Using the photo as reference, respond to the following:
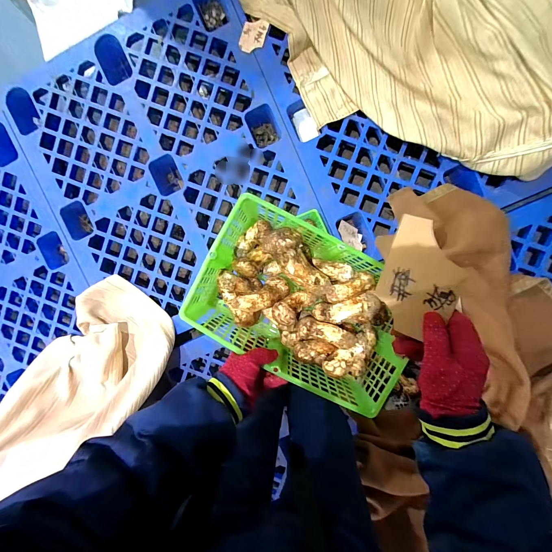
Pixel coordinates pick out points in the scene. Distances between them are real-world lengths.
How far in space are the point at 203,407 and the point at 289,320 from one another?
0.597 feet

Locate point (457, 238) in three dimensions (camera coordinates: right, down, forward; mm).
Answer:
(609, -126, 912)

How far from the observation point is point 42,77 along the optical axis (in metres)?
1.027

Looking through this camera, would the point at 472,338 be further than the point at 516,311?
No

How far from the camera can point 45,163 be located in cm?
106.2

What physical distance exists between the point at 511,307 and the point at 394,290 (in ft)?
2.952

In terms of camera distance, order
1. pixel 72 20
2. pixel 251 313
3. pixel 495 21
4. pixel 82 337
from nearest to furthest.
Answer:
pixel 251 313 → pixel 495 21 → pixel 82 337 → pixel 72 20

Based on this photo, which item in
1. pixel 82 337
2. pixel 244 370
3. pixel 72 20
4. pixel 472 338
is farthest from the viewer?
pixel 72 20

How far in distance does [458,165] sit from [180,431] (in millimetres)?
1101

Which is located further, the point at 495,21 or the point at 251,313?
the point at 495,21

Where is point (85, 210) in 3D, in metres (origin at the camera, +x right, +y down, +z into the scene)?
(-0.764, -0.261, 1.087)

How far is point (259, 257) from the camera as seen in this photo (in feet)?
1.507

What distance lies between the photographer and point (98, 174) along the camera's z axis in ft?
3.495

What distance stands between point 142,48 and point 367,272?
1181mm

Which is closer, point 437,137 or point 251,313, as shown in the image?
point 251,313

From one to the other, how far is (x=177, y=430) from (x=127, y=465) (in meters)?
0.052

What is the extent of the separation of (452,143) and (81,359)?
1495mm

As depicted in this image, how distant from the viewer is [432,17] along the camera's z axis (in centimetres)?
76.5

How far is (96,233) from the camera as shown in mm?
1084

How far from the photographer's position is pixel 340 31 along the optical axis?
84.0cm

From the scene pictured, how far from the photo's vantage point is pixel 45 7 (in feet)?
3.647

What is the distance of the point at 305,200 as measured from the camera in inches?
39.60

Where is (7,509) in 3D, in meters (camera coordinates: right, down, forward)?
(-0.224, 0.196, 0.227)
